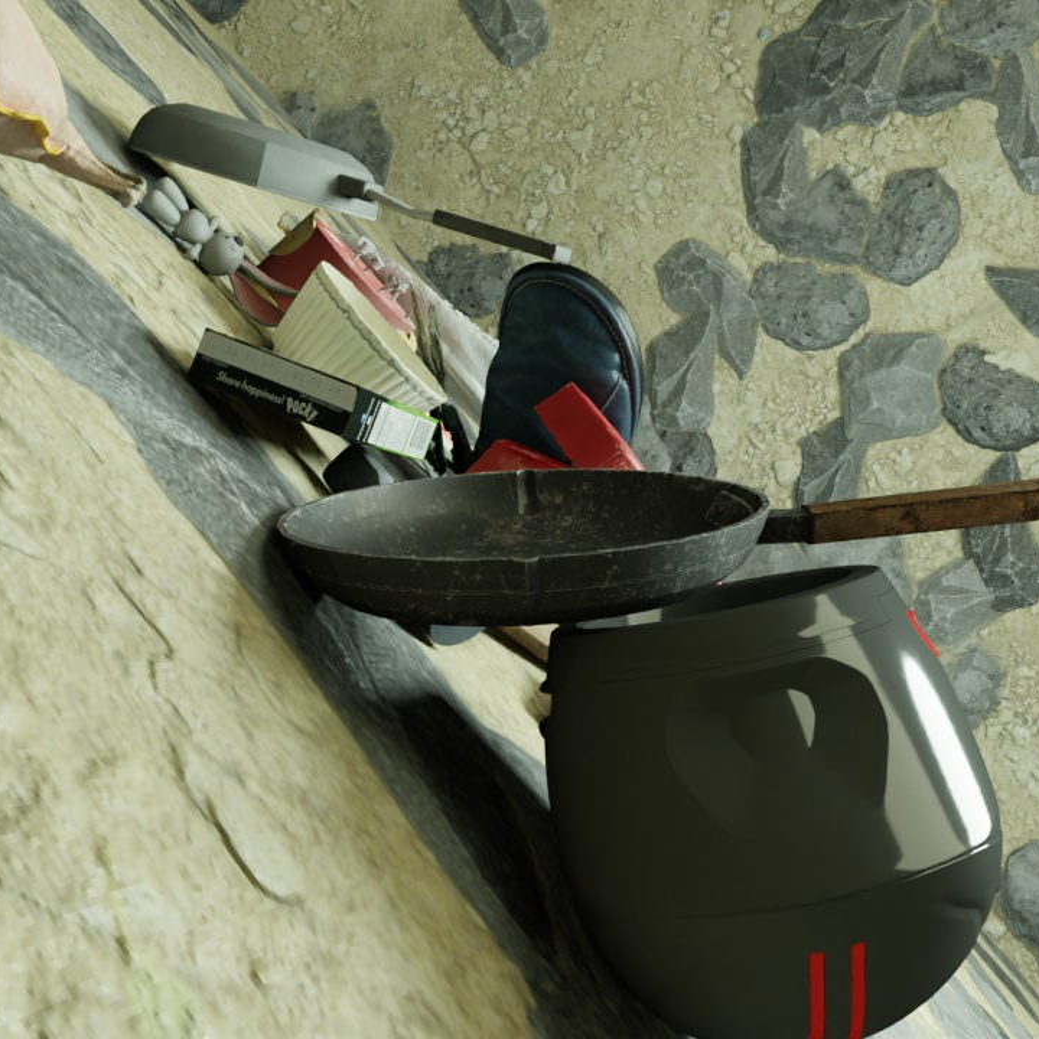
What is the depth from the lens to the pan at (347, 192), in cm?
92.1
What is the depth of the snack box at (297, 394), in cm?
68.2
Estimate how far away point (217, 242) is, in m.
0.825
